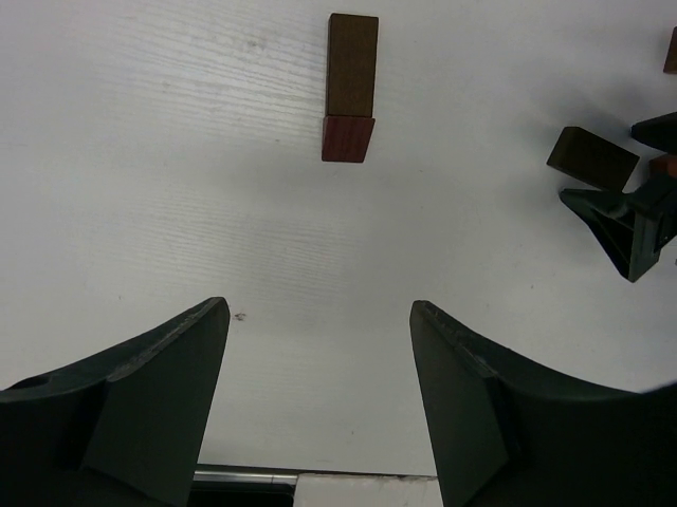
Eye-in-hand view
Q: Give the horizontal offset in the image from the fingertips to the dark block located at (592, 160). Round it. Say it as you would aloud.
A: Right: nineteen centimetres
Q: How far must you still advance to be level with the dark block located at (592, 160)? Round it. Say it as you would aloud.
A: Sixteen centimetres
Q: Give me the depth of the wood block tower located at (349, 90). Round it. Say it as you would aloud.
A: Twenty-five centimetres
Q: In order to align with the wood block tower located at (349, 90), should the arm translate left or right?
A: Right
